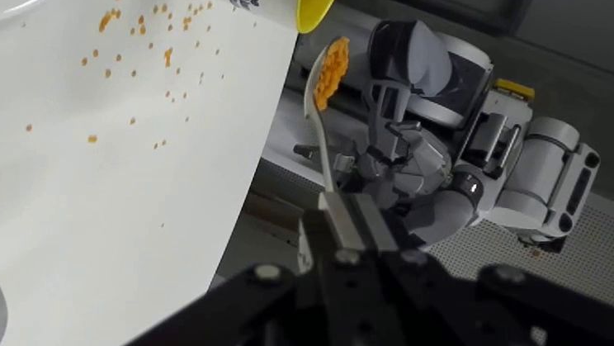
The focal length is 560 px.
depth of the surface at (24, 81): 0.24 m
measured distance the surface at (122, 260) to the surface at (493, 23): 2.43 m
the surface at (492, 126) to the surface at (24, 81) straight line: 1.67 m
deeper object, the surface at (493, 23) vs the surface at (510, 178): the surface at (493, 23)
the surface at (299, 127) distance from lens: 1.77 m
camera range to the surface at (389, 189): 1.26 m
